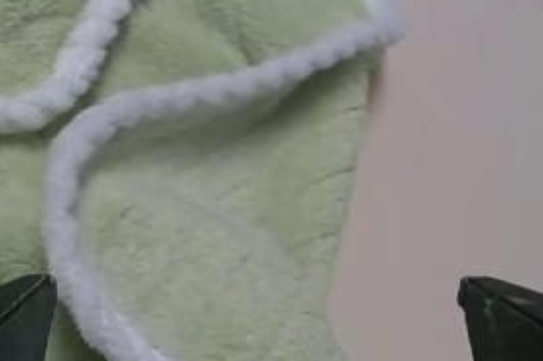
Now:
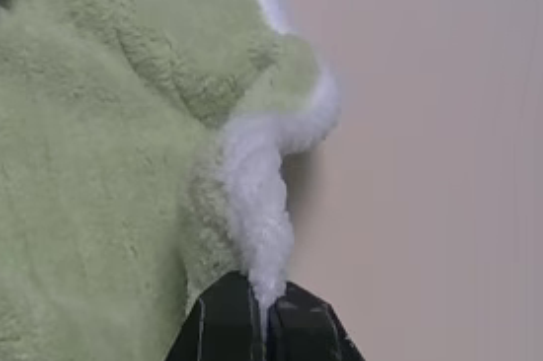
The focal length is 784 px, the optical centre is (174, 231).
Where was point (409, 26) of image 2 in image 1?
[500, 45]
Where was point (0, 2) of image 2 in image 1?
out of view
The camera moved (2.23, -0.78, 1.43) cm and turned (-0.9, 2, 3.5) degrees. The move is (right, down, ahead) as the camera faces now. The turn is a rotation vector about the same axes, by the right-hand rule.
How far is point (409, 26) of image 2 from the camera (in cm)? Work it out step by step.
Match in image 1: (500, 45)
Lens distortion: small
Corrected for the turn = (500, 45) rotated by (0.9, -2, -3.5) degrees = (457, 16)
Disparity in x = 457 − 409 = 48 px
Pixels from centre = 457 − 174 = 283 px
Depth = (focal length × move right − pixels from centre × move ahead) ÷ disparity = (784 × 2.23 − 283 × 1.43) ÷ 48 = (1748.32 − 404.69) ÷ 48 = 1343.63 ÷ 48 = 28.0 cm
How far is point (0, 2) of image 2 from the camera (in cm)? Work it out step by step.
Match in image 1: out of view, so can't triangulate
Depth by eye ≈ 19.1 cm
